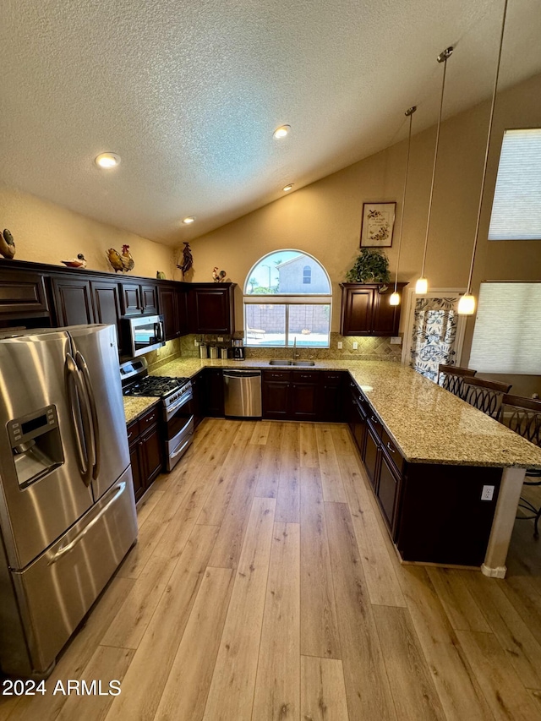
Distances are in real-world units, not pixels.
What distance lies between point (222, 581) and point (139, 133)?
332 cm

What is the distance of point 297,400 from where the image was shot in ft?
14.8

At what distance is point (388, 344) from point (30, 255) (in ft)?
15.5

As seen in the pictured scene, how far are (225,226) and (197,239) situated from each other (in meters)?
0.54

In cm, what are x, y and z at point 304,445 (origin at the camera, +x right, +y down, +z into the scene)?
(47, 117, 388)

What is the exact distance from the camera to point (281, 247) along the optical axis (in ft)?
15.5

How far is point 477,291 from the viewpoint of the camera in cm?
443

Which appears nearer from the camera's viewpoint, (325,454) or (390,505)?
(390,505)

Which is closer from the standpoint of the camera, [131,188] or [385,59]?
[385,59]

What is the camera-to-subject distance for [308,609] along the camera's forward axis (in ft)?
6.00

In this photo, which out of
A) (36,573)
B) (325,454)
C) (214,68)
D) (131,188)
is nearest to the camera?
(36,573)

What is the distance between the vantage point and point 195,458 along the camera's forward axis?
3561mm

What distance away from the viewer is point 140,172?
2553 mm

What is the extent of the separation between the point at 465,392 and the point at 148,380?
401cm

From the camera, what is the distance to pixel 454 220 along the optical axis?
14.0 ft

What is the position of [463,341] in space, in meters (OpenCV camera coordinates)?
(3.14, -0.30, 4.60)

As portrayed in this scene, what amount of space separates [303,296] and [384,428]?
2930 millimetres

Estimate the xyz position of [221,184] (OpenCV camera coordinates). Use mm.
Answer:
(-580, -2062, 3316)

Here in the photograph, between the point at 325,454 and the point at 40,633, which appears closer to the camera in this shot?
the point at 40,633

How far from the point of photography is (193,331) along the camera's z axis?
4.79m

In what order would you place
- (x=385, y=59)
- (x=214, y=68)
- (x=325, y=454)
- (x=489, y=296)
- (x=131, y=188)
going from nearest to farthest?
(x=214, y=68) → (x=385, y=59) → (x=131, y=188) → (x=325, y=454) → (x=489, y=296)

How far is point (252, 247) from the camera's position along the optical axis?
15.7 feet

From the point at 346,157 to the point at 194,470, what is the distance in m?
4.63
